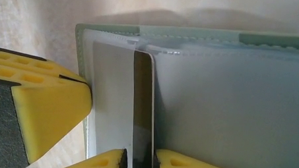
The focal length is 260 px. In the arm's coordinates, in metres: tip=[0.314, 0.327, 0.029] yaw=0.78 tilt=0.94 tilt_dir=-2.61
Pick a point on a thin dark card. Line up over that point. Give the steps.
Thin dark card: at (143, 101)
Spot straight below the gripper: (148, 158)
Error right in the image ~ -0.010 m
Error up in the image ~ 0.018 m
Image right, in the arm's axes = (cos(yaw), sin(yaw)) = (cos(0.78), sin(0.78)) = (0.711, 0.703)
Image up, in the arm's axes = (-sin(yaw), cos(yaw)) = (-0.703, 0.711)
Move = error right * image right + error up * image up = -0.010 * (0.711, 0.703) + 0.018 * (-0.703, 0.711) = (-0.020, 0.006) m
Target = tip + move = (0.314, 0.327) + (-0.020, 0.006) = (0.294, 0.333) m
Distance to move = sqrt((-0.020)**2 + 0.006**2) = 0.021 m
Lined up already (within 0.02 m)? 0.021 >= 0.02, so no
